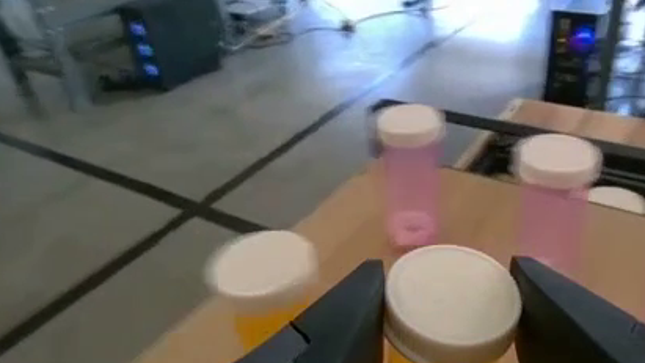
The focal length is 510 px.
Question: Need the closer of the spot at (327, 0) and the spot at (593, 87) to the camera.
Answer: the spot at (593, 87)

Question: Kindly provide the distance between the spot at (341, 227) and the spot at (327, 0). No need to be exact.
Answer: approx. 14 feet

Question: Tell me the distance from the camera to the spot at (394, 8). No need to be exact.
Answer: approx. 13 feet

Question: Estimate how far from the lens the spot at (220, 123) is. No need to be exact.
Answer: approx. 9 feet

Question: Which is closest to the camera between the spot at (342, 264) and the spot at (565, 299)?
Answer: the spot at (565, 299)

